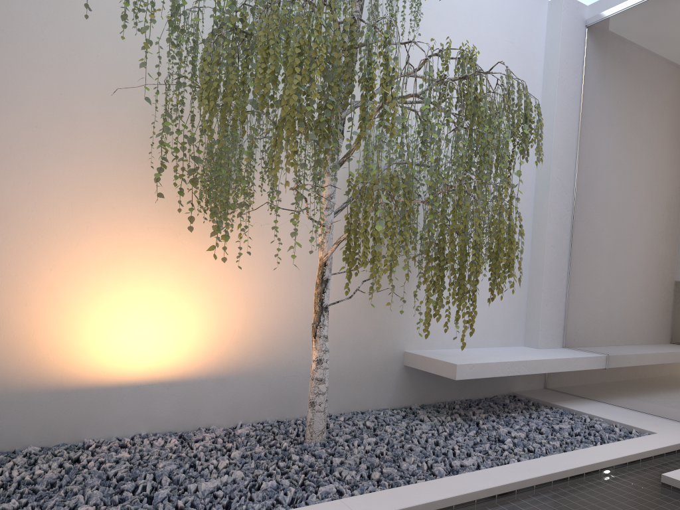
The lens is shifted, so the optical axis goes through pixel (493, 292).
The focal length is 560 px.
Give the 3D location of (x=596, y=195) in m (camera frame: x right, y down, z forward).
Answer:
(0.81, -0.81, 4.63)

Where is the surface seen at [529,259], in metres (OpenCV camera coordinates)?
(0.27, -0.28, 4.81)

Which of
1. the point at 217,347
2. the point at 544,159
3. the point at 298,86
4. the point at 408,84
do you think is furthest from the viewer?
the point at 544,159

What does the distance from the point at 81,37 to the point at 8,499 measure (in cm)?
222

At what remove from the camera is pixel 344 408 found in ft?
12.6

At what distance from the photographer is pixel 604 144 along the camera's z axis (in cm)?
459

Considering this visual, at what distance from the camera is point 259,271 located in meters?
3.44

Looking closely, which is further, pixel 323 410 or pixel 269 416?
pixel 269 416

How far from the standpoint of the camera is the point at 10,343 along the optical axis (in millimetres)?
2732

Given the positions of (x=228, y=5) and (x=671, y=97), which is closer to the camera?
(x=228, y=5)

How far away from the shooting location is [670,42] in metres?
4.14

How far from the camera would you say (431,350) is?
4.22 m

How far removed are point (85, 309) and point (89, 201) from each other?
0.56 m

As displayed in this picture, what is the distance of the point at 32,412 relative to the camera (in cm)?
280

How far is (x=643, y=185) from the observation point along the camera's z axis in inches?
168

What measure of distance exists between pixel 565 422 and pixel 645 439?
635 mm

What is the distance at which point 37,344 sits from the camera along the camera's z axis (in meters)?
2.80

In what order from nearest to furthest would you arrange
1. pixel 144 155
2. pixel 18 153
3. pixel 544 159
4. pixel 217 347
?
pixel 18 153
pixel 144 155
pixel 217 347
pixel 544 159

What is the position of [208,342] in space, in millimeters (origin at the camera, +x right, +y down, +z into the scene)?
(-1693, 295, 3280)

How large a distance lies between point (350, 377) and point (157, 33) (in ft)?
7.62

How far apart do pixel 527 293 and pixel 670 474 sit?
7.53 ft

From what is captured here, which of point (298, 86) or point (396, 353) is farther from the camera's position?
point (396, 353)

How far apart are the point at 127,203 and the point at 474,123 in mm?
1912
